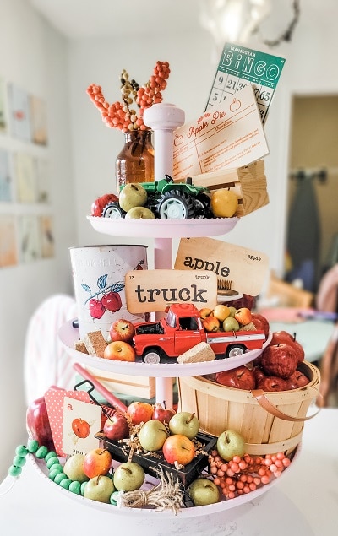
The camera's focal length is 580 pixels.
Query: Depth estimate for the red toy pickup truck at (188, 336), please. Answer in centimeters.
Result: 76.0
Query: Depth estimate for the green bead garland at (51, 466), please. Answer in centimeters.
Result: 82.1
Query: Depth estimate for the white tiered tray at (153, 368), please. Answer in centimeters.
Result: 73.2
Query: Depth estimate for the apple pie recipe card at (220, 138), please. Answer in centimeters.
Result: 83.1
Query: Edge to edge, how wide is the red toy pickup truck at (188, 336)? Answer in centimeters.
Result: 6.2
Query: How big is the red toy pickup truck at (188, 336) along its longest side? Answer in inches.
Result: 6.7
